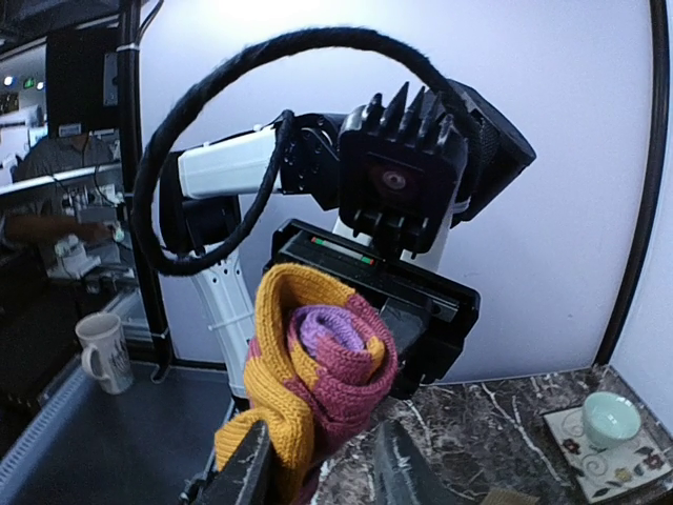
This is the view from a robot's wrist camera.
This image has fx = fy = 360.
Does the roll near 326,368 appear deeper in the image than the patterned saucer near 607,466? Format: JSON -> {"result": false}
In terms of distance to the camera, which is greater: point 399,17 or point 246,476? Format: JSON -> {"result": "point 399,17"}
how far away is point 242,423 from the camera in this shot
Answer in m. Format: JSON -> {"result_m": 0.091}
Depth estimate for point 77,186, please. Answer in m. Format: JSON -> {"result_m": 0.657}
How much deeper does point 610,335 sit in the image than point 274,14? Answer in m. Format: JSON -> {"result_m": 0.181}
